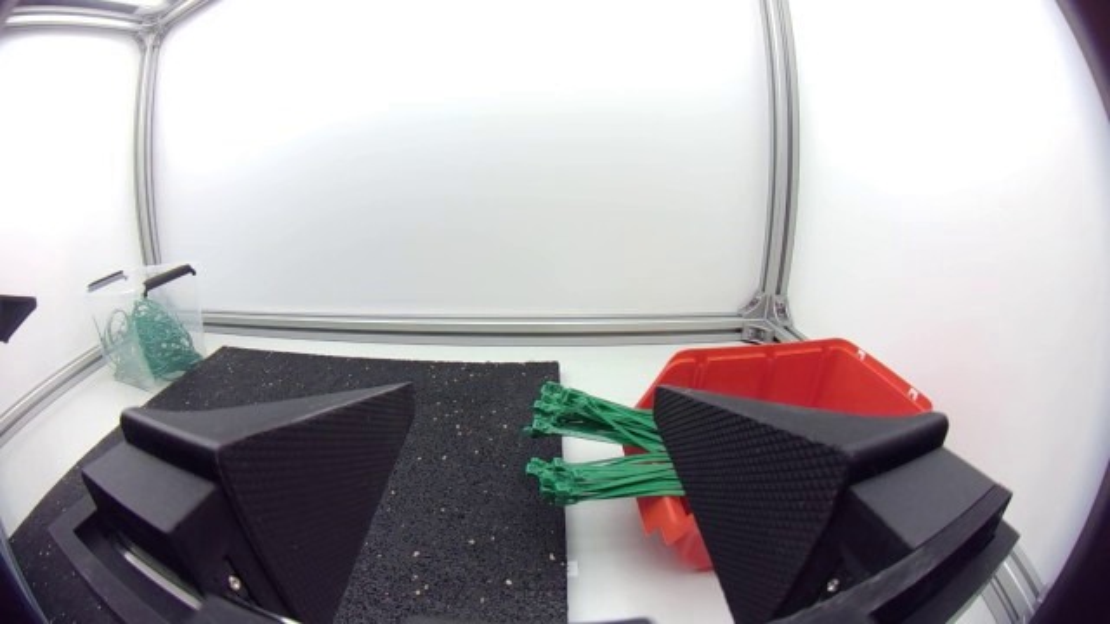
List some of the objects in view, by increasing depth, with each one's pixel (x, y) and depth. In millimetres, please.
- green zip tie bundle: [652, 474]; 238 mm
- black rubber mat: [458, 531]; 260 mm
- red plastic bin: [833, 375]; 293 mm
- green zip tie bundle: [559, 409]; 295 mm

